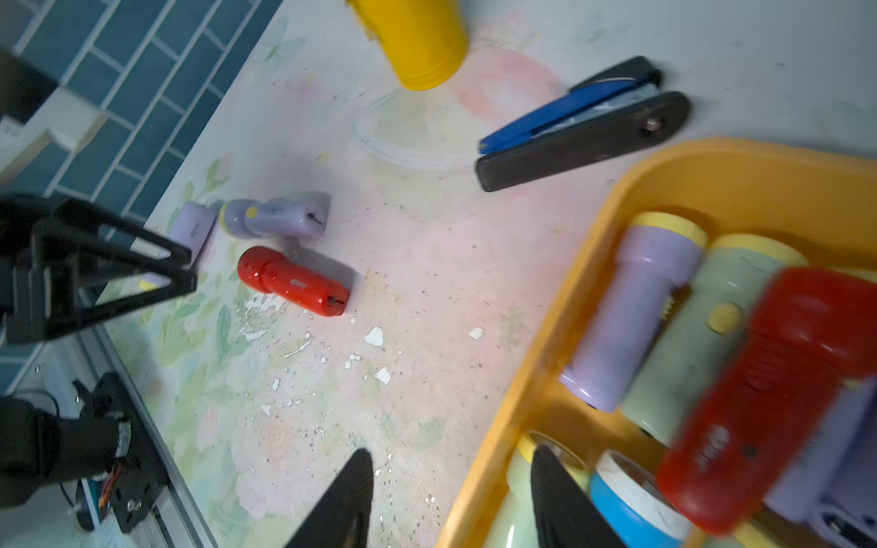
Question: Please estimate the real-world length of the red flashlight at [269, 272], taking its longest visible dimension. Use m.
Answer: about 0.124 metres

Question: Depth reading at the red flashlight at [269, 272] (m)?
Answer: about 0.317 metres

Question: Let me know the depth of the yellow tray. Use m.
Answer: about 0.165 metres

